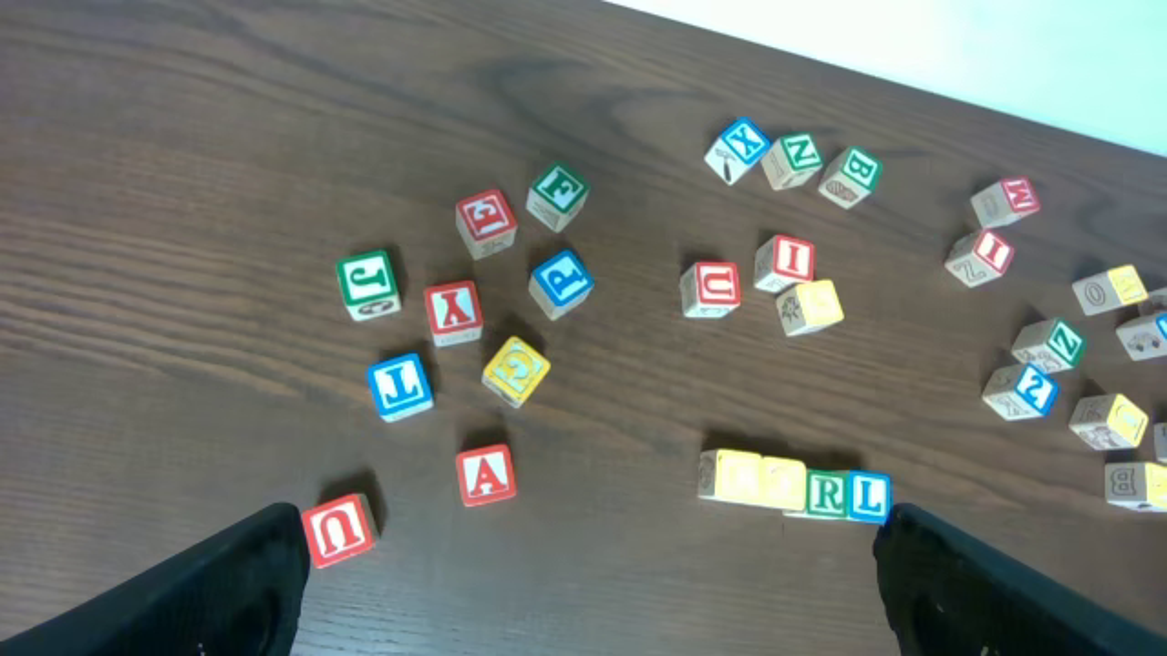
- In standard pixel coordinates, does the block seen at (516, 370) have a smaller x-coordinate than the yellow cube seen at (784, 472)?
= yes
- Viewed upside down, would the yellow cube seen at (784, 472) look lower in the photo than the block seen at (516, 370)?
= no
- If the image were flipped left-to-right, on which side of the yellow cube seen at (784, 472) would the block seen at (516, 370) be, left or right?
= right
